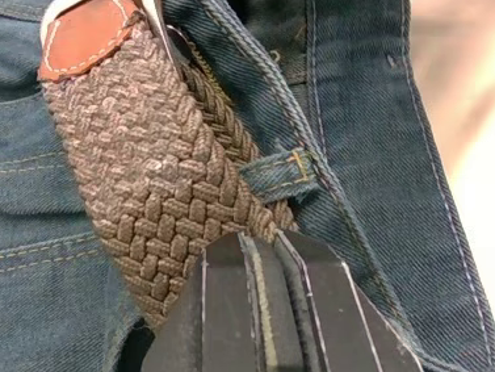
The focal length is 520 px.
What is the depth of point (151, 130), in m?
0.11
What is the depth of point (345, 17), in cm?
20.1
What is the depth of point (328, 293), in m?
0.07
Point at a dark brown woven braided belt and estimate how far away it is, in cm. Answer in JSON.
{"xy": [158, 145], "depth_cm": 10.6}
